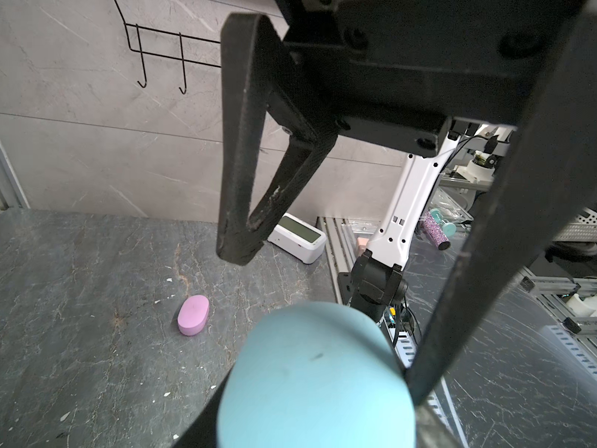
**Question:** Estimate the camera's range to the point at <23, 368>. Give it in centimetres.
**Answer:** 36.4cm

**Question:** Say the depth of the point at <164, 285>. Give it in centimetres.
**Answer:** 49.1cm

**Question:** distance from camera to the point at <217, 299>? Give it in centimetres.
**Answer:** 48.1cm

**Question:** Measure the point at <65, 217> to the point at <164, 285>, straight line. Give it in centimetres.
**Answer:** 31.2cm

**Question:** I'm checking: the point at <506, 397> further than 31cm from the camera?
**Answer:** Yes

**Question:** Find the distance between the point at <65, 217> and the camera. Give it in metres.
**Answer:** 0.599m

